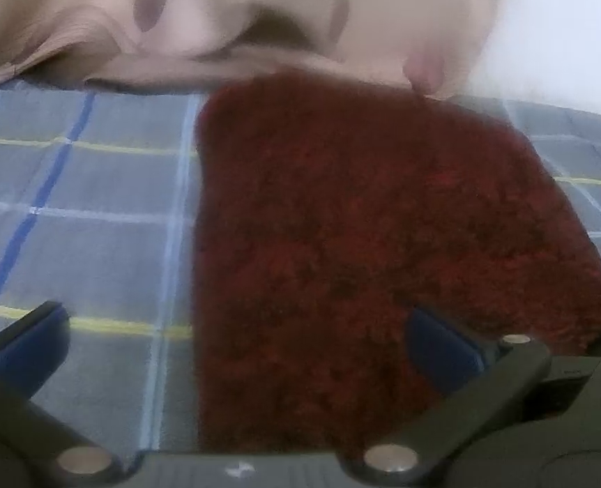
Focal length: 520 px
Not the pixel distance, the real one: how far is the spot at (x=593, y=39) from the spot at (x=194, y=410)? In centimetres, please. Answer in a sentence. The 3D distance between the spot at (x=593, y=39) and the spot at (x=194, y=410) comes to 71.0 cm.
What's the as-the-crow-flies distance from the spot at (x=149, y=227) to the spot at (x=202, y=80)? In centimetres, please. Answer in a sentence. A string stretched from the spot at (x=149, y=227) to the spot at (x=202, y=80) would measure 26.2 cm.
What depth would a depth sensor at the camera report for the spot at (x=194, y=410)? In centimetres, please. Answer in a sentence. The picture puts the spot at (x=194, y=410) at a depth of 23.4 cm.
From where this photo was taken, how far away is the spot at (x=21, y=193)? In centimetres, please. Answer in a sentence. In this image, the depth of the spot at (x=21, y=193) is roughly 34.8 cm.
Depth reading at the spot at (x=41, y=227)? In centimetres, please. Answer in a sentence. The range from the camera to the spot at (x=41, y=227) is 32.2 cm.
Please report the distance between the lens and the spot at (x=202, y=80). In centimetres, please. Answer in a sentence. The distance between the lens and the spot at (x=202, y=80) is 54.7 cm.
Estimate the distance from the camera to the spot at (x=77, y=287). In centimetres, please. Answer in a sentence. The spot at (x=77, y=287) lies at roughly 28.5 cm from the camera.
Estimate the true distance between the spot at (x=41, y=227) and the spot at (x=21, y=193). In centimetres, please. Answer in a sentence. Measured point to point, the spot at (x=41, y=227) and the spot at (x=21, y=193) are 4.9 cm apart.
